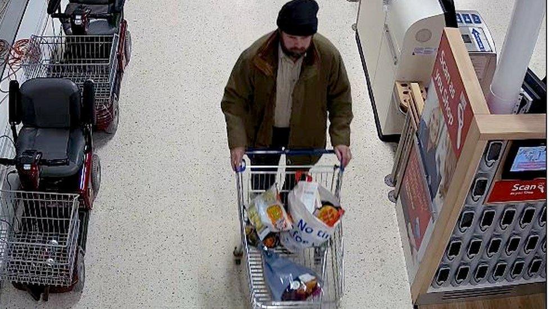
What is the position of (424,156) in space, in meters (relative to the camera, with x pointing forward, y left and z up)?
(4.08, -0.85, -0.01)

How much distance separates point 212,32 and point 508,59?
333 cm

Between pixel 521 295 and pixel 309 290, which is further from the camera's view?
pixel 521 295

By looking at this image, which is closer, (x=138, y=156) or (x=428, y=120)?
(x=428, y=120)

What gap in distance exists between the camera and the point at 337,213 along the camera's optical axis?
3496 mm

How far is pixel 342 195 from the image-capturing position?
4812 millimetres

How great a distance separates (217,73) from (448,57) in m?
2.46

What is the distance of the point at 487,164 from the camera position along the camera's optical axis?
332 centimetres

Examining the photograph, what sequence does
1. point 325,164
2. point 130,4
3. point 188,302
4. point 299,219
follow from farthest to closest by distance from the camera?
point 130,4 > point 325,164 > point 188,302 > point 299,219

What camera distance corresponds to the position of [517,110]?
3.38 m

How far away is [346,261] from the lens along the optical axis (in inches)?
174

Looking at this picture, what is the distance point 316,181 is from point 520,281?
1.35 m

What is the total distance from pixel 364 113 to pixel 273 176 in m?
1.63

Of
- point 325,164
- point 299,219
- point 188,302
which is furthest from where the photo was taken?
point 325,164

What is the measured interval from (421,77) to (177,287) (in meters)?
2.13

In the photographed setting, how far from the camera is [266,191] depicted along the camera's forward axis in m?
3.66

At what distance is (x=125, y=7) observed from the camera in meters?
6.32

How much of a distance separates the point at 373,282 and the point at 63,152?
80.4 inches

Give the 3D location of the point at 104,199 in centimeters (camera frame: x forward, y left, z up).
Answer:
(472, 111, -30)

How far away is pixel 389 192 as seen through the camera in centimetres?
485

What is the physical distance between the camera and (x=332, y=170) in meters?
3.99

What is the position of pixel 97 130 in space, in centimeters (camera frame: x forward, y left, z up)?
(513, 126, 17)
